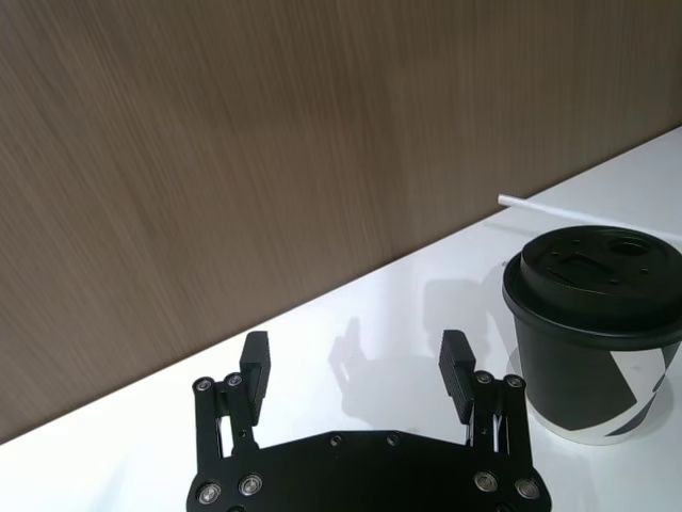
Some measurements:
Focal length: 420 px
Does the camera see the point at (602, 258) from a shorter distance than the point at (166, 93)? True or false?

True

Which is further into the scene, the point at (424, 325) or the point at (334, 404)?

The point at (424, 325)

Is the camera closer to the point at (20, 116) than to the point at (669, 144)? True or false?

True

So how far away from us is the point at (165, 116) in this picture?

309 mm

